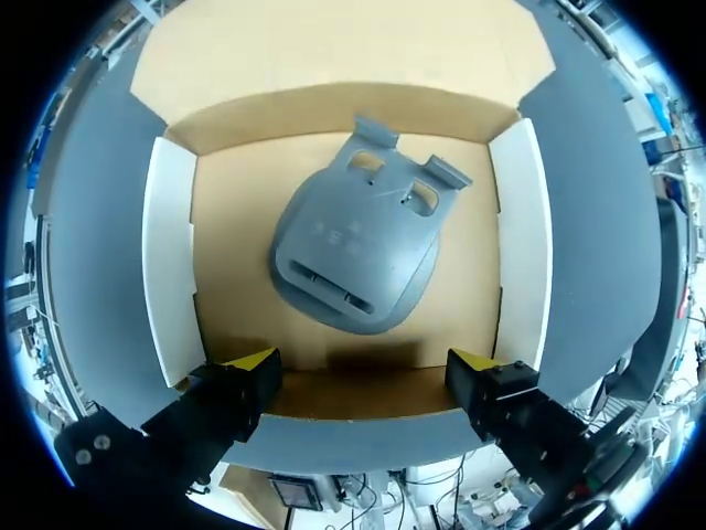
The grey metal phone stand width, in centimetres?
8.4
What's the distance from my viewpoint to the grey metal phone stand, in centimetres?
10.3
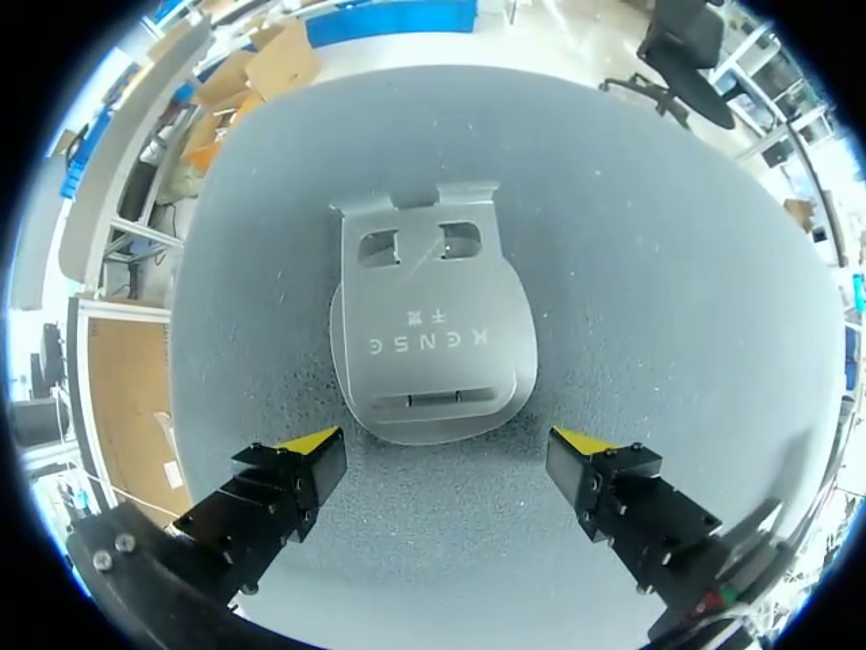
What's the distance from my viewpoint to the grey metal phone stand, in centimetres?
9.7
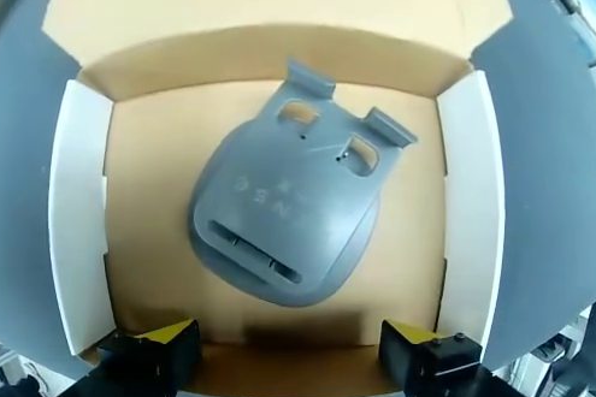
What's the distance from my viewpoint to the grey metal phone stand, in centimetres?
10.7
